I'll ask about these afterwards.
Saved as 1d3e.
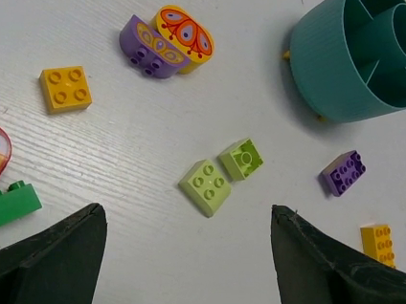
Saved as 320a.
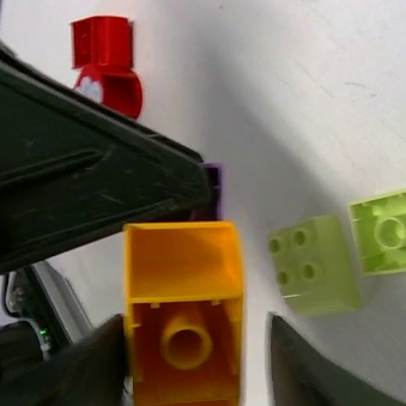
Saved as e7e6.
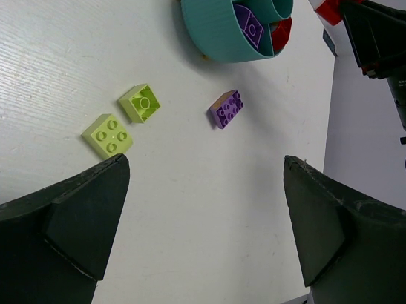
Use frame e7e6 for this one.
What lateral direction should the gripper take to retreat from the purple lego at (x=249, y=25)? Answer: Left
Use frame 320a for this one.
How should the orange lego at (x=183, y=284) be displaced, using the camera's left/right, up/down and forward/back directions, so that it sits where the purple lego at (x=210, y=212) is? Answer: Right 0.7 centimeters, then up 2.3 centimeters, then forward 2.4 centimeters
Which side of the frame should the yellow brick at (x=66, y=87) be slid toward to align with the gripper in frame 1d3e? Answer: Right
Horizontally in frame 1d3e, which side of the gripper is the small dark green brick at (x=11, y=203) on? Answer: Left
